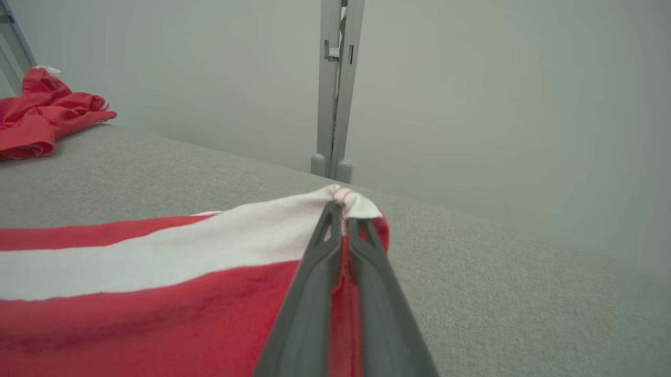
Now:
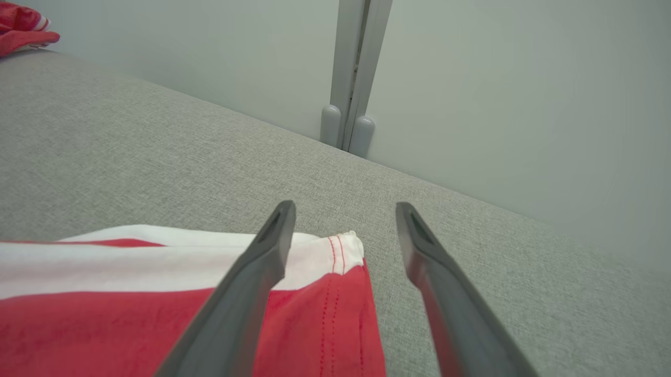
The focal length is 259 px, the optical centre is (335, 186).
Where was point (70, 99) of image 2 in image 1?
[146, 153]
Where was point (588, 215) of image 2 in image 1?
[526, 219]
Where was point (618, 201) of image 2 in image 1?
[544, 205]
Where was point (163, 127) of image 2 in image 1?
[213, 167]
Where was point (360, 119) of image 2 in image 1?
[341, 162]
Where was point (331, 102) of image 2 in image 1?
[318, 151]
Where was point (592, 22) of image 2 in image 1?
[483, 85]
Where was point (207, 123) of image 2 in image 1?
[239, 164]
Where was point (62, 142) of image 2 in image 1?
[151, 178]
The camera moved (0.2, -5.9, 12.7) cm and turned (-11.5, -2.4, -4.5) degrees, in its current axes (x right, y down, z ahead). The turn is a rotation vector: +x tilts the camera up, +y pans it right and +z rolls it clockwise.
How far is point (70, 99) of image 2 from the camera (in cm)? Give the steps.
Match in image 1: (146, 153)
Lens distortion: too large to triangulate
Depth ≈ 23.7 cm
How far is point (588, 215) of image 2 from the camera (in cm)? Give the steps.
Match in image 1: (526, 219)
Lens distortion: too large to triangulate
Depth ≈ 46.8 cm
